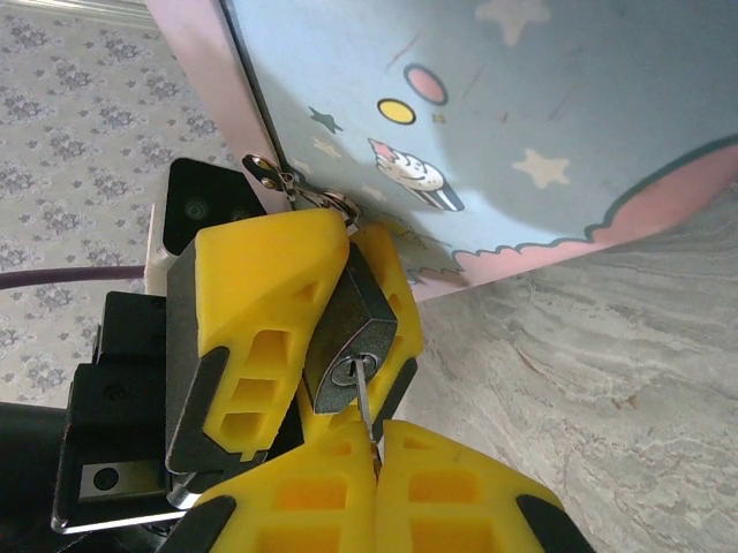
Operator: What's the grasp width for the padlock? I need it in mm.
Robot: 17 mm.
Operator: Looking at this photo, what's the depth of the padlock? I need it in mm.
Robot: 97 mm.
